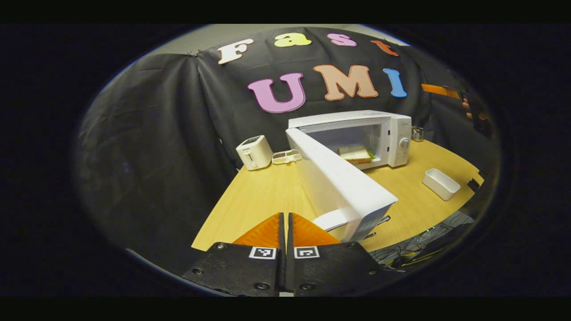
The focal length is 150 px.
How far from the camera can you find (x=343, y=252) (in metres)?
0.06

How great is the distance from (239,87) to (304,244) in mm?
846

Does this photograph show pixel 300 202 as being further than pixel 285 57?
No

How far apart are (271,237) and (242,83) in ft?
2.73

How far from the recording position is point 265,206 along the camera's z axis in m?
0.42

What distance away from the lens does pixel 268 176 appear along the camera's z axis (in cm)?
60.9

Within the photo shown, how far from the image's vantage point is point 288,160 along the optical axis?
0.69 meters

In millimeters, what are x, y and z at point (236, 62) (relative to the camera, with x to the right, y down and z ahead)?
(-279, -646, 577)

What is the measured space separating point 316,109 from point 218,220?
2.512 ft

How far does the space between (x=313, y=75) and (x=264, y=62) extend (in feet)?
0.94

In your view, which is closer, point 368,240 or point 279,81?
point 368,240

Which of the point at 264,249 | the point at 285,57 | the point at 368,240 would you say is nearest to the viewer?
the point at 264,249

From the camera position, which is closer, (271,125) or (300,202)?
(300,202)

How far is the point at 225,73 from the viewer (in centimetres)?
61.1

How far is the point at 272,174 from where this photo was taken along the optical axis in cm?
62.4

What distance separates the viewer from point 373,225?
10.4 cm

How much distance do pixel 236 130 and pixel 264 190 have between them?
495 millimetres

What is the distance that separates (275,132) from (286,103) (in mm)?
203

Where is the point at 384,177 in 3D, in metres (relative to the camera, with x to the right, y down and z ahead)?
(0.339, 0.057, 0.404)

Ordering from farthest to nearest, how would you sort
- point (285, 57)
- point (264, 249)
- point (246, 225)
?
point (285, 57) > point (246, 225) > point (264, 249)

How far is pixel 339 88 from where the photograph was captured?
0.67 meters

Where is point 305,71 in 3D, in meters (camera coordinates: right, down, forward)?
(0.108, -0.568, 0.623)

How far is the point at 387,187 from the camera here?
0.36 metres
